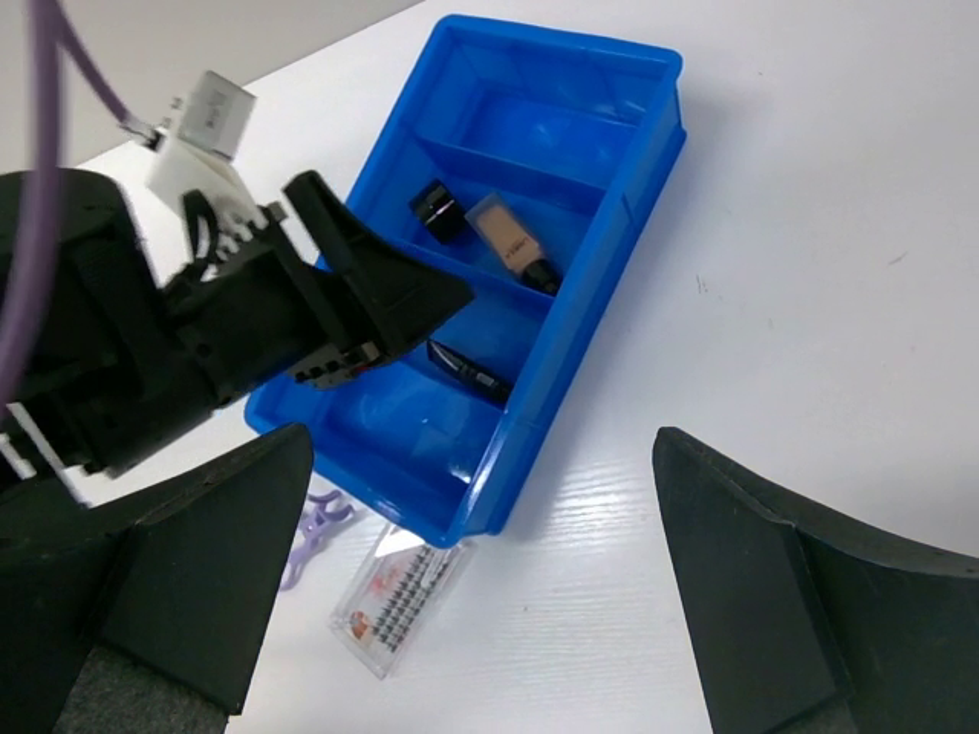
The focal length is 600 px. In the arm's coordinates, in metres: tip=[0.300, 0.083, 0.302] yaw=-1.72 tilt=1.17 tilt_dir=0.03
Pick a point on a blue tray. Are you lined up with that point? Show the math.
Blue tray: pixel (559, 121)
Spot straight below the gripper: (661, 493)
Error right in the image ≈ -0.060 m
Error up in the image ≈ 0.300 m
Image right, in the arm's axes = (cos(yaw), sin(yaw)) = (cos(-1.72), sin(-1.72)) = (-0.149, -0.989)
Image up, in the arm's axes = (-sin(yaw), cos(yaw)) = (0.989, -0.149)
Move = error right * image right + error up * image up = -0.060 * (-0.149, -0.989) + 0.300 * (0.989, -0.149) = (0.306, 0.015) m
Target = tip + move = (0.300, 0.083) + (0.306, 0.015) = (0.606, 0.098) m
Distance to move = sqrt(0.306^2 + 0.015^2) = 0.306 m
Lined up (within 0.02 m)? 0.306 >= 0.02, so no
